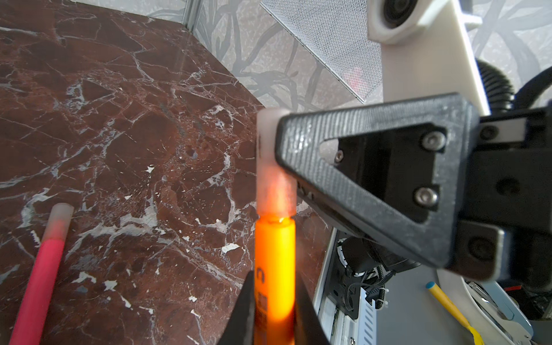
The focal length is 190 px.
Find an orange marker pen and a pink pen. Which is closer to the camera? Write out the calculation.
Orange marker pen: at (277, 185), depth ≈ 6.8 cm
Pink pen: at (58, 235), depth ≈ 18.2 cm
Depths: 6.8 < 18.2
Answer: orange marker pen
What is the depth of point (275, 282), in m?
0.07
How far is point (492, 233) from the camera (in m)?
0.07
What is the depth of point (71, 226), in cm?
20.0
